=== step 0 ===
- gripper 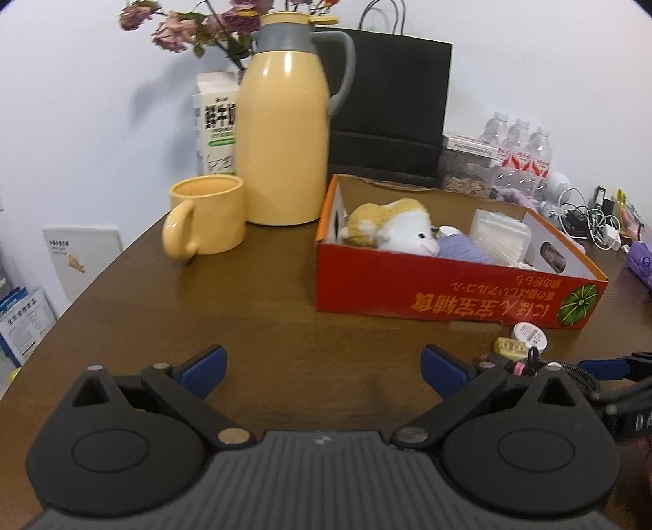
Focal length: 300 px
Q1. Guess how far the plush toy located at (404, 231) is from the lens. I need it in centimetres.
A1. 30cm

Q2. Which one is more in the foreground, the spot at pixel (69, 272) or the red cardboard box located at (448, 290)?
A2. The red cardboard box located at (448, 290)

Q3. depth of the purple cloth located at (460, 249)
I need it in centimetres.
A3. 29cm

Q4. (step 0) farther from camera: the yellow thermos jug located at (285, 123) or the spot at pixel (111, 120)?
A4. The spot at pixel (111, 120)

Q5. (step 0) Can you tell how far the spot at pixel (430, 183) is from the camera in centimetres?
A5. 53cm

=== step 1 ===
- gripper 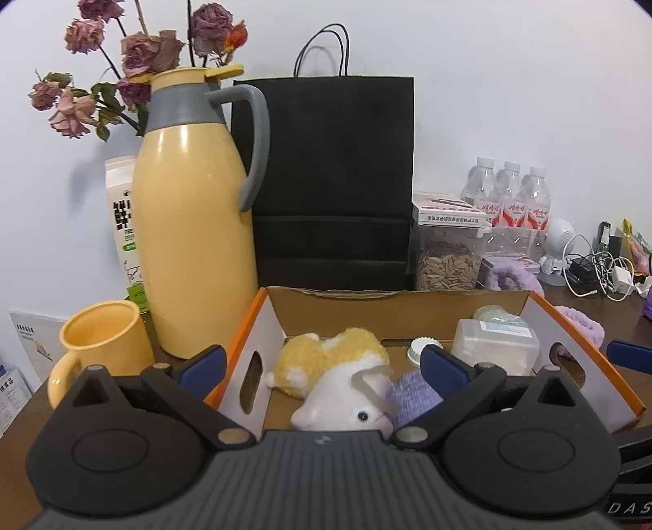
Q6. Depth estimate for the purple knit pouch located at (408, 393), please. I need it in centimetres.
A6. 21cm

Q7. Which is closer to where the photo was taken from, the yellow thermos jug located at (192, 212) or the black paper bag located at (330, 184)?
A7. The yellow thermos jug

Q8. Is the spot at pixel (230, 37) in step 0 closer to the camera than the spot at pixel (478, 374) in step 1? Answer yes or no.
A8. No

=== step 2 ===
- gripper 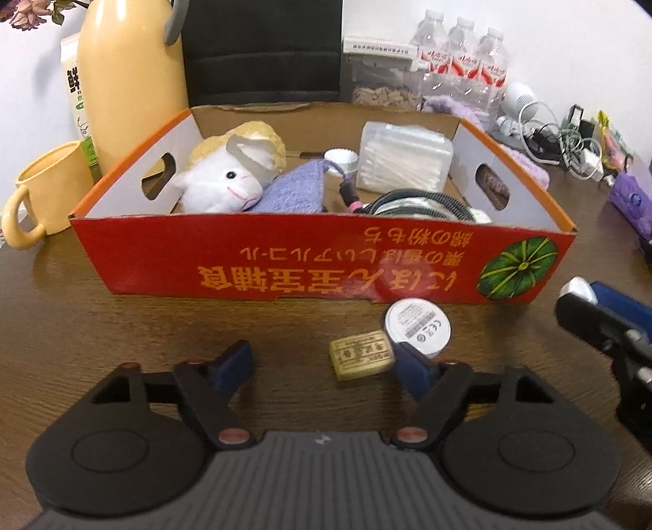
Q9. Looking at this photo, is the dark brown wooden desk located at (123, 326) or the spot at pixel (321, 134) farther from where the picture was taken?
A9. The spot at pixel (321, 134)

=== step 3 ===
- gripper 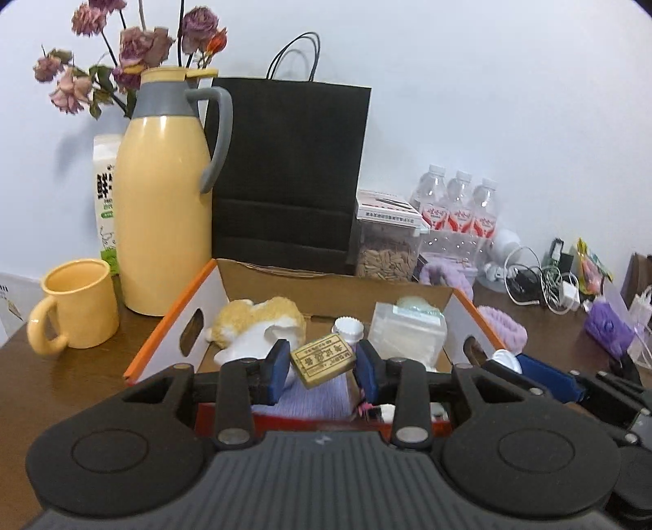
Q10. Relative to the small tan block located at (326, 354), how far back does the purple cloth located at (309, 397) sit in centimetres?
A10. 6cm

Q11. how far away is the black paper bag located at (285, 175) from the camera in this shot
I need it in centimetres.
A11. 45cm

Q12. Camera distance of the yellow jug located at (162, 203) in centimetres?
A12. 31cm

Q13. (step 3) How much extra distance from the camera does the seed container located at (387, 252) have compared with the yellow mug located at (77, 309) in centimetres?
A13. 24cm

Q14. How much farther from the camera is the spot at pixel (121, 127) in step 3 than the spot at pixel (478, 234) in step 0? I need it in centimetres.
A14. 12cm

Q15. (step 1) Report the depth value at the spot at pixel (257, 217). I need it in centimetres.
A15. 42cm

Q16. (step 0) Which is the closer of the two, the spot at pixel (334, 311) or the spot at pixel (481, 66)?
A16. The spot at pixel (334, 311)

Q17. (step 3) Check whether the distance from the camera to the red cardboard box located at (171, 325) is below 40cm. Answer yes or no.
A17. Yes

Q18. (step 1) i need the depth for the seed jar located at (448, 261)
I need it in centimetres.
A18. 42cm

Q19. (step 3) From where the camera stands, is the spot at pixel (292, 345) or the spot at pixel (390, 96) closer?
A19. The spot at pixel (292, 345)

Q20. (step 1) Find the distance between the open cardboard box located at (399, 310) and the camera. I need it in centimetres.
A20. 33cm

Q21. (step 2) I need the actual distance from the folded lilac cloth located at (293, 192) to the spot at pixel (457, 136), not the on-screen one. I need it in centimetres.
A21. 25cm

